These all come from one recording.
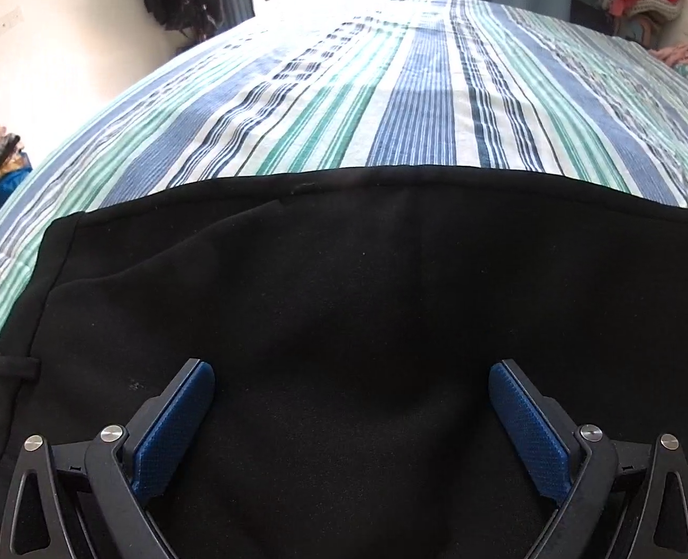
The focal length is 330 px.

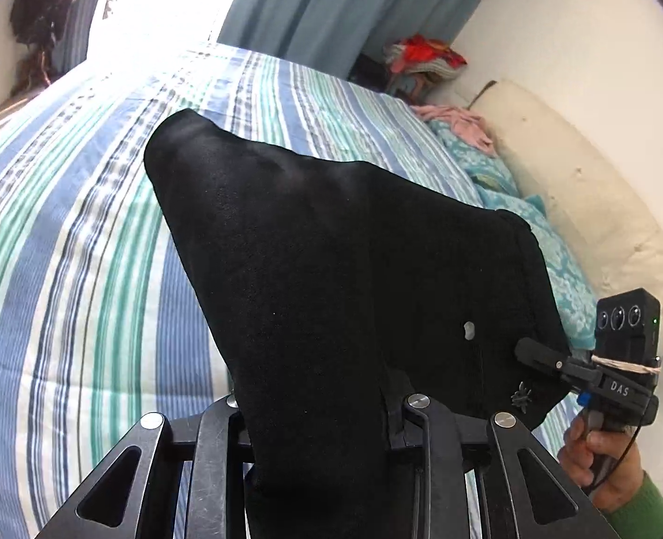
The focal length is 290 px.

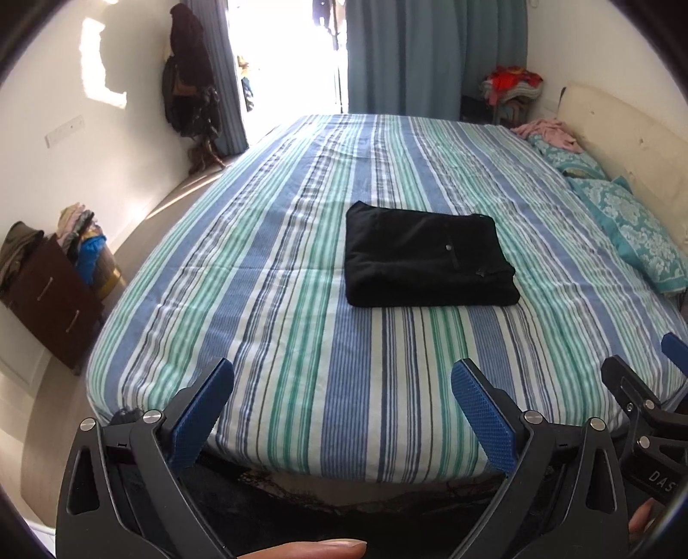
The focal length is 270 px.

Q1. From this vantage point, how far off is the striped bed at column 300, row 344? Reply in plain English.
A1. Depth: 36.8cm.

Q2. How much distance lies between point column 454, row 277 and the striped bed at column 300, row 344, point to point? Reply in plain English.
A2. I get 25.6cm.

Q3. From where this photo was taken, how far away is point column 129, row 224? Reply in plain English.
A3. About 157.1cm from the camera.

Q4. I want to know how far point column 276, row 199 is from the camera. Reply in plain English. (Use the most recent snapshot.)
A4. Somewhere near 68.7cm.

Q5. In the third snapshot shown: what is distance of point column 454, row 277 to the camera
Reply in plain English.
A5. Its depth is about 39.2cm.

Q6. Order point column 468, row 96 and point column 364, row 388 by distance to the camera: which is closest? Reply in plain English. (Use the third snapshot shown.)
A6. Point column 364, row 388 is closest.

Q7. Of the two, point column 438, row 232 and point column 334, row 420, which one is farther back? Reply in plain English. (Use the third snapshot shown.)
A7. Point column 438, row 232 is the more distant one.

